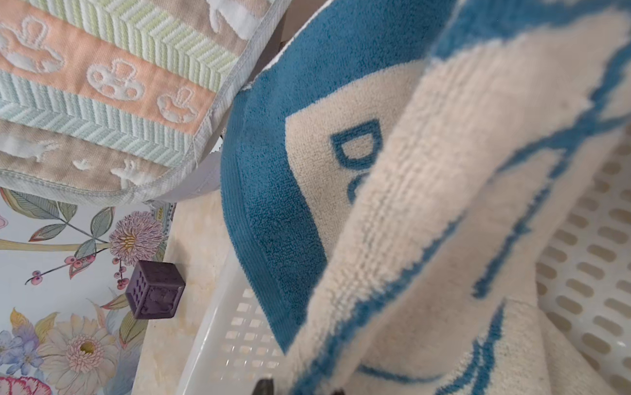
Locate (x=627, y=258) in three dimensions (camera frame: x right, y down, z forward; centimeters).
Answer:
(14.8, 2.8, 16.4)

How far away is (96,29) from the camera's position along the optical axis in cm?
15.5

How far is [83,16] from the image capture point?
149 mm

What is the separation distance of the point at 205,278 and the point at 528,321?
14.36 inches

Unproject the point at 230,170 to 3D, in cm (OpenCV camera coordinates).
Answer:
(-4.9, -1.4, 18.5)

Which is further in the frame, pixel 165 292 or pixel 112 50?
pixel 165 292

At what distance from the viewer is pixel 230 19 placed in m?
0.18

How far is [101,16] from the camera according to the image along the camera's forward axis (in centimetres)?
15.3

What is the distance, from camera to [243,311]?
0.22m

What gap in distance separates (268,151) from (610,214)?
174mm

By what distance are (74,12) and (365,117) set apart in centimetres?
14.0

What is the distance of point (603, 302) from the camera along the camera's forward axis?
0.541ft

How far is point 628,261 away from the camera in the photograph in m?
0.16

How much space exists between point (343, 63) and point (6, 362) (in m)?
0.60

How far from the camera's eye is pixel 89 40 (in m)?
0.16

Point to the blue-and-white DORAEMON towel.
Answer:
(446, 218)

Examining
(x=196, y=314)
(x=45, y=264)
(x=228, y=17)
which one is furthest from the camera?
(x=45, y=264)

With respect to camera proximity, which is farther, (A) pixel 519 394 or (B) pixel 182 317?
(B) pixel 182 317
